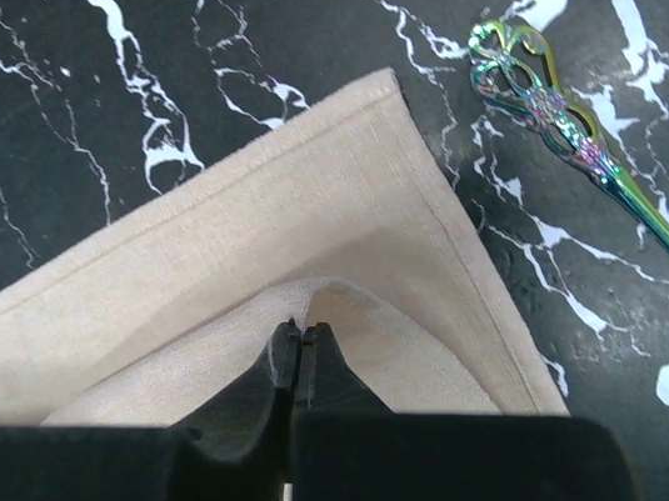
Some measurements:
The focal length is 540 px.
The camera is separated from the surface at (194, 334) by 22.8 cm.
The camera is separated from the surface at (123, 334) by 24.0 cm.
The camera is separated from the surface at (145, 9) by 20.7 cm.
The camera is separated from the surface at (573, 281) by 18.6 cm.
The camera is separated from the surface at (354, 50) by 19.0 cm.
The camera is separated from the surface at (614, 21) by 16.8 cm.
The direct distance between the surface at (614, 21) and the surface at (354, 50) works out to 8.2 cm.
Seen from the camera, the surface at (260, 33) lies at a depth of 19.7 cm.
